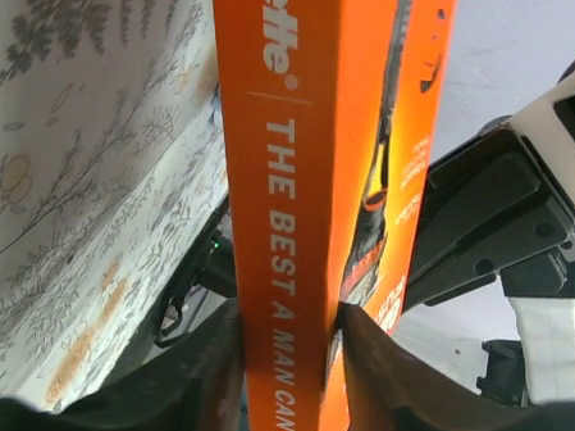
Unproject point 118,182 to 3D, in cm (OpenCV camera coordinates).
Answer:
(-6.6, -1.3, 19.8)

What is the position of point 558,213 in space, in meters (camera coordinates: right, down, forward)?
(0.129, -0.001, 0.235)

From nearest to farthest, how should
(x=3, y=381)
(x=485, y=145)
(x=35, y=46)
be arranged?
(x=35, y=46), (x=3, y=381), (x=485, y=145)

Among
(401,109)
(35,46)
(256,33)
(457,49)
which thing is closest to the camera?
(256,33)

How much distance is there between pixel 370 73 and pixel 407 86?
1.42 inches

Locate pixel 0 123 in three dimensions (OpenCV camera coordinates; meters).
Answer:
(-0.061, -0.019, 0.109)

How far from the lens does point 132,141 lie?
0.194m

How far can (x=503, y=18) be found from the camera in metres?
0.593

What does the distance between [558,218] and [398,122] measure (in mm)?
138

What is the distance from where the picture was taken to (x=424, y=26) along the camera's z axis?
13.8 cm

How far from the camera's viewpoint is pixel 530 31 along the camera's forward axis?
594 mm

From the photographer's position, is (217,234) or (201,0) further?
(217,234)

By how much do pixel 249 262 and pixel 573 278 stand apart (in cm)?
32.2

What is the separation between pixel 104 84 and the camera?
149 mm

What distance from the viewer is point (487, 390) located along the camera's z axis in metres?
0.519

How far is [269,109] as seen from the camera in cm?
9.6

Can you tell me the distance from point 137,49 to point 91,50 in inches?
1.14

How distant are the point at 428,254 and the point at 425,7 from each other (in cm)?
14.0

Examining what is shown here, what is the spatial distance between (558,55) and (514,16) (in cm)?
7.5

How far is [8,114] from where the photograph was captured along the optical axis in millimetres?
110

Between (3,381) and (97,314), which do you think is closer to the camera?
(3,381)

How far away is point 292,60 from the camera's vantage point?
0.090 meters
